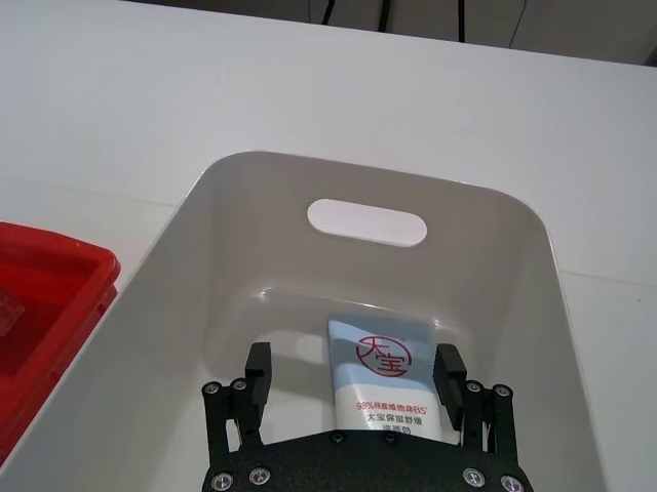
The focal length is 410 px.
Prompt: Is it the spot at pixel (449, 316) or the spot at pixel (391, 478) that's farther from the camera?
Response: The spot at pixel (449, 316).

Prompt: Tell me the distance from the viewpoint to the spot at pixel (276, 322). Report lengths in centimeters.
Response: Around 30.0 centimeters.

Prompt: Report the point-to-point distance between the spot at pixel (587, 174) and the spot at pixel (391, 478). Report lengths in centimeters.
Response: Around 47.7 centimeters.

Prompt: please estimate depth for the spot at pixel (332, 87)
Report lengths in centimeters.
Response: Around 53.5 centimeters.

Prompt: farther from camera: the spot at pixel (281, 47) than the spot at pixel (587, 174)?
Response: Yep.

Prompt: the depth at the spot at pixel (50, 104)? Report lengths in centimeters.
Response: Around 47.5 centimeters.

